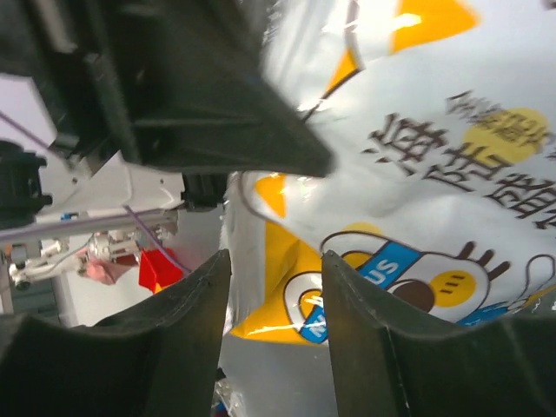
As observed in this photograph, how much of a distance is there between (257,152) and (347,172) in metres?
0.038

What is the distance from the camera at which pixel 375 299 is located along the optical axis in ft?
0.296

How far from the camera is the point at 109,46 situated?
4.14 inches

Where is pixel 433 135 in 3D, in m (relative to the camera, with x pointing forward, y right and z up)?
(0.117, 0.053, 0.027)

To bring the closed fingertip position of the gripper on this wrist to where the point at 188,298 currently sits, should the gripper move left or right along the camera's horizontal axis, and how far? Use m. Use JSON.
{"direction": "left", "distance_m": 0.022}

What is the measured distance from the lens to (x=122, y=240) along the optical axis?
956mm

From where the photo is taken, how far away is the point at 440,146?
12.0 cm

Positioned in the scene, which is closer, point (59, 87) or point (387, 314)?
point (387, 314)

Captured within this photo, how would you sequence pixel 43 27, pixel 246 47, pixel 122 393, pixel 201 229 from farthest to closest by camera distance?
pixel 201 229
pixel 246 47
pixel 43 27
pixel 122 393

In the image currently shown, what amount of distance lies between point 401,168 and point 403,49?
1.75 inches

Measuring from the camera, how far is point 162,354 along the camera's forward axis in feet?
0.208

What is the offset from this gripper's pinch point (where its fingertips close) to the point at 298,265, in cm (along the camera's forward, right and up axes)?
(4.3, 1.3, -1.0)

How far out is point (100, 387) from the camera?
0.048 m

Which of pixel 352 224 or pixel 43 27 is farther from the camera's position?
pixel 352 224

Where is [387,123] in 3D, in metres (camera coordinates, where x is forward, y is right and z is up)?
(0.119, 0.038, 0.031)

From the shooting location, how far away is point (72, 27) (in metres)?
0.096

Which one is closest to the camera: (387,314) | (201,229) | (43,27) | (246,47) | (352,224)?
(387,314)

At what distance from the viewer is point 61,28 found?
0.097 meters

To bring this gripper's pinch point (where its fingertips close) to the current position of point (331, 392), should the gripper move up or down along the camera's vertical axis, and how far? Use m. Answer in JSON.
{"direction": "down", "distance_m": 0.258}

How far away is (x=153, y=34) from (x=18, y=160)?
1.145 feet

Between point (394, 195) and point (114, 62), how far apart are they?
114mm

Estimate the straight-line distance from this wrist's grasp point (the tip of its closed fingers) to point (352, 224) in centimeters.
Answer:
4.0

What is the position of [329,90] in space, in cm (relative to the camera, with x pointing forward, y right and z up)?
(11.9, 1.8, 4.2)

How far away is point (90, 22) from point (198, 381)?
10.9cm

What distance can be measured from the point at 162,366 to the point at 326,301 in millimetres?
83

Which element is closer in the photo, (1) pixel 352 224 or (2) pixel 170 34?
(2) pixel 170 34

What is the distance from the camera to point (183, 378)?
78mm
